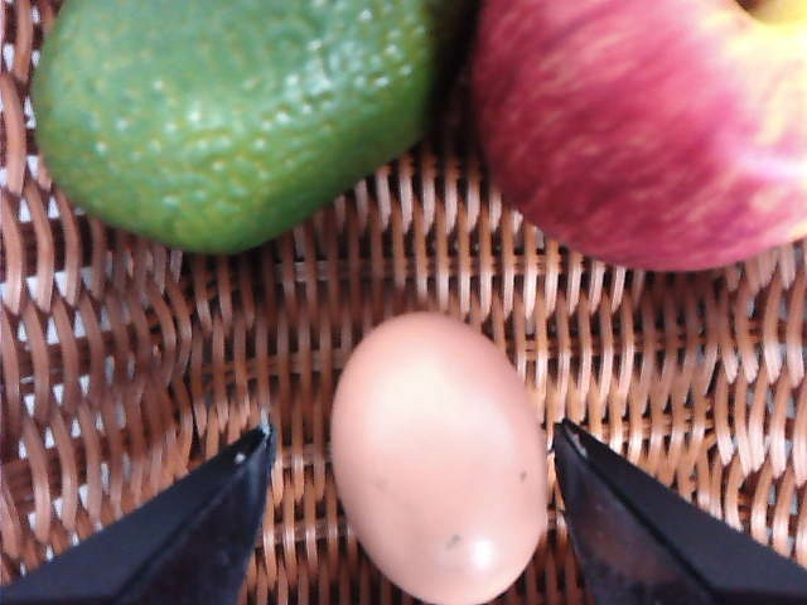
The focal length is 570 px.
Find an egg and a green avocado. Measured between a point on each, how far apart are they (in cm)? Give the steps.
Egg: pixel (440, 458), depth ≈ 10.5 cm
Green avocado: pixel (241, 106), depth ≈ 8.5 cm
Gap across the image ≈ 6.5 cm
Depth gap = 10.5 − 8.5 = 2.0 cm
Total distance = √(gap across the image² + depth gap²) = √(6.5² + 2.0²) = 6.8 cm
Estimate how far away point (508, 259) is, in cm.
14.0
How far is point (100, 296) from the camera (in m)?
0.12
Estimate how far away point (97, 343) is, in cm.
11.8
